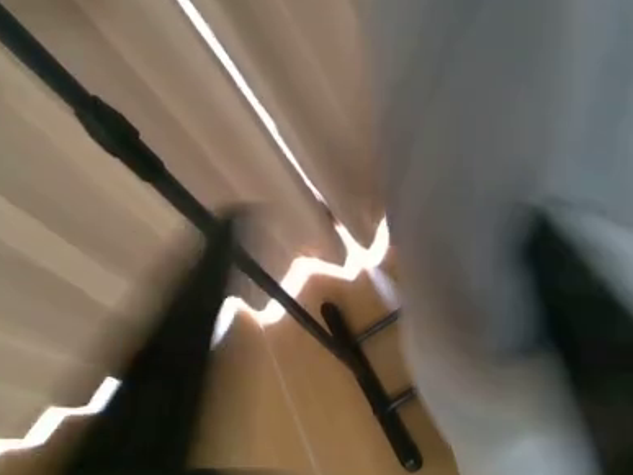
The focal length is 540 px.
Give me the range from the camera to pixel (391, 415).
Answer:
105.8 cm
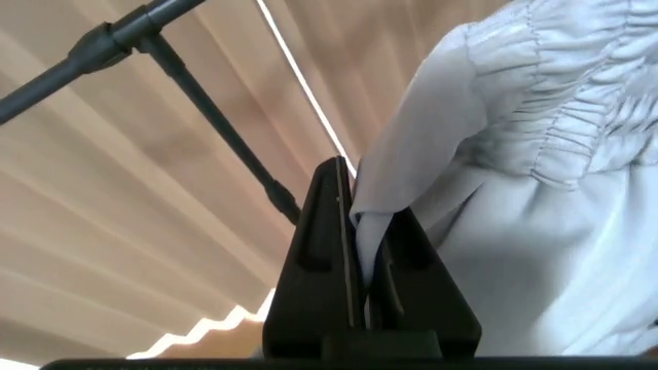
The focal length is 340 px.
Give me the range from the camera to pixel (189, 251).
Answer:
103.9 cm
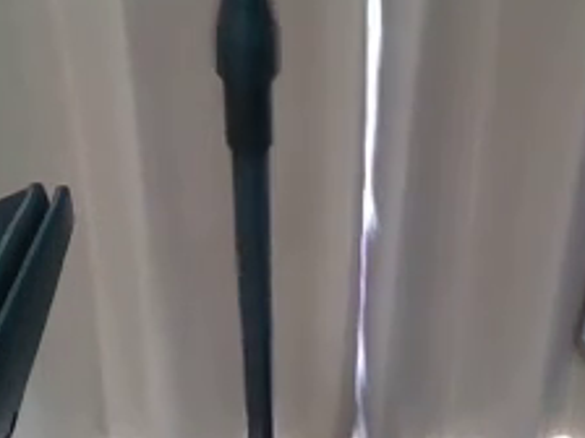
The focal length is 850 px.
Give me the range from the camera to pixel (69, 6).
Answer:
75.8 cm
